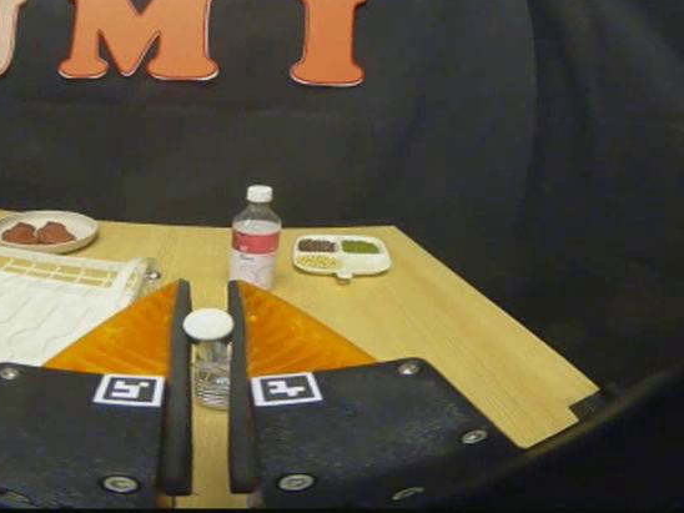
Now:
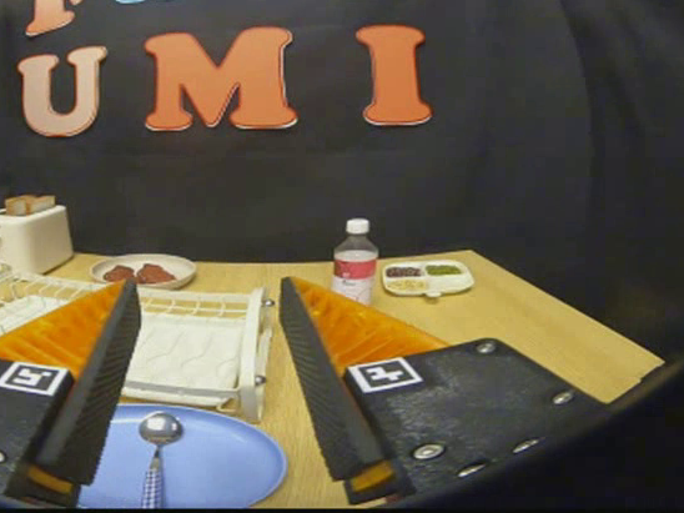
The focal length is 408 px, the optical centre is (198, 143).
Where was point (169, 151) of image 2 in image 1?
[81, 101]
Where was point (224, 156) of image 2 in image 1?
[138, 108]
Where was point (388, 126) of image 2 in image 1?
[315, 86]
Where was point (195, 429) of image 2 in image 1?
hidden
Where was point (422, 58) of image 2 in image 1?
[361, 18]
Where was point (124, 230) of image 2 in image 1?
[32, 184]
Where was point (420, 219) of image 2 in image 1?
[340, 187]
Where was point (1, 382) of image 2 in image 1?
on the gripper
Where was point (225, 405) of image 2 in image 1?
hidden
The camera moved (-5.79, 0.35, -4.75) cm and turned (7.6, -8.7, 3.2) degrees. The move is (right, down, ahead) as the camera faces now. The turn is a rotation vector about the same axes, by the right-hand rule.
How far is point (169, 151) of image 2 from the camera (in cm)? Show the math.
Match in image 1: (81, 101)
Lens distortion: too large to triangulate
Depth by eye ~ 99.2 cm
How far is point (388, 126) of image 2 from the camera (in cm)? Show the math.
Match in image 1: (315, 86)
Lens distortion: too large to triangulate
Depth by eye ~ 85.3 cm
